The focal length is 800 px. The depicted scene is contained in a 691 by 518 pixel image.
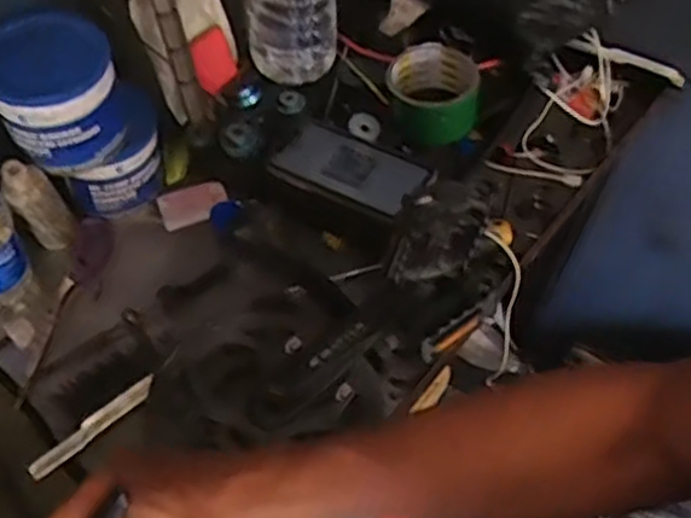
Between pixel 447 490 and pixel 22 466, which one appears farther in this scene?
pixel 22 466

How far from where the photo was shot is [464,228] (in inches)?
25.23

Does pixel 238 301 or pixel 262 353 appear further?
pixel 238 301

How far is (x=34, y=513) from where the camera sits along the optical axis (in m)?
0.604

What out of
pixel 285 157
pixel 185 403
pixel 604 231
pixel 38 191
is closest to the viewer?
pixel 185 403

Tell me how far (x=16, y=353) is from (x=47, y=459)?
11.2 cm

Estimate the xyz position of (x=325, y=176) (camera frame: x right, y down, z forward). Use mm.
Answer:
(-19, -75, 736)

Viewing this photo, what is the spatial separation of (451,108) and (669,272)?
492 millimetres

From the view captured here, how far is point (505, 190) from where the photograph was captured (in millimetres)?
804

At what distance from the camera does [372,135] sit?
0.778 meters

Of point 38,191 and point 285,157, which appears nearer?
point 38,191

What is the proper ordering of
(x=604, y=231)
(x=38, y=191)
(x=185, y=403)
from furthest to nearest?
(x=604, y=231), (x=38, y=191), (x=185, y=403)

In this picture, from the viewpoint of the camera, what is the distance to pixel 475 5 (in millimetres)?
840

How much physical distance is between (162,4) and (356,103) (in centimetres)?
22.7

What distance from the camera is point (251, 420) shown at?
61.4 centimetres

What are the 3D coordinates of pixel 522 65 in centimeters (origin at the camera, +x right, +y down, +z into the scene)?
(17.5, -19.2, 80.0)

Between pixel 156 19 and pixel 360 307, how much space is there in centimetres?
30.5

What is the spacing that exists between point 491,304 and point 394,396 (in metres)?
0.114

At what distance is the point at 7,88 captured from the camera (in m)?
0.619

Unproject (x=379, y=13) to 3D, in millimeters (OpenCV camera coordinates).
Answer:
(36, -262, 858)

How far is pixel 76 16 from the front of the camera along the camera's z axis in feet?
2.198

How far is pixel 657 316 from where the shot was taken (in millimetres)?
1146

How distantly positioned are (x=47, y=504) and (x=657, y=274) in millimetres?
824
